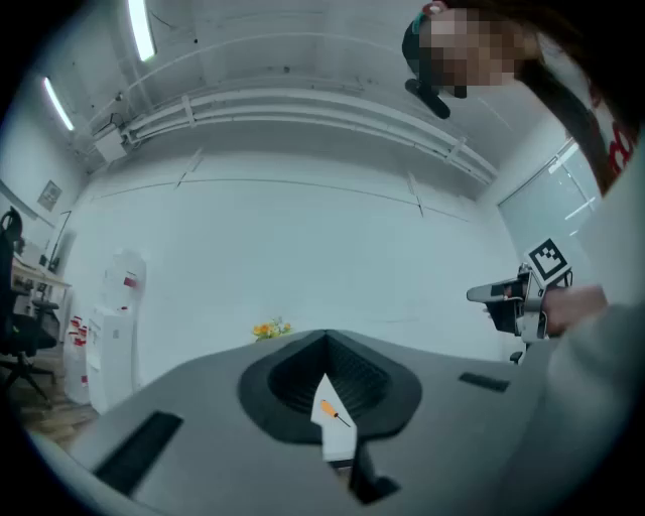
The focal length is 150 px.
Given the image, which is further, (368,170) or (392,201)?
(368,170)

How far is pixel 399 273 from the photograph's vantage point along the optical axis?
976 mm

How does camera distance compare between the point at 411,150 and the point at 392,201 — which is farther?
the point at 411,150

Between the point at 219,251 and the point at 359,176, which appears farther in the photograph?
the point at 359,176

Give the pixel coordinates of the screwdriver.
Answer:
(328, 409)

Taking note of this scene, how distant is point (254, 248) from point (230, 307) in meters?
0.38

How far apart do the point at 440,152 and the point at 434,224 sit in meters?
0.80

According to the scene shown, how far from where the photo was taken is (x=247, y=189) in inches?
41.44

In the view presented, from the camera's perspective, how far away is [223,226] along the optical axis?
36.38 inches

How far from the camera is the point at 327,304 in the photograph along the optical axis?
33.31 inches

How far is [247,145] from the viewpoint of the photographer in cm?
127.6

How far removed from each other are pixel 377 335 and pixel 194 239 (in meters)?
1.34

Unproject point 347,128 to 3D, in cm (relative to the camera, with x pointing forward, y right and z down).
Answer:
(113.6, 22.3, -117.3)

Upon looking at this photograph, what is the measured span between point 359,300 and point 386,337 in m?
0.28

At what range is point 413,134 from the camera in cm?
108.3

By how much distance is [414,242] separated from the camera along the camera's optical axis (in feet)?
3.57

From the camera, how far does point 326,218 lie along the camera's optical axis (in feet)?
3.44

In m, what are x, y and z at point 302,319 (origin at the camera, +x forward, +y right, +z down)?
(0.799, -0.110, 0.349)
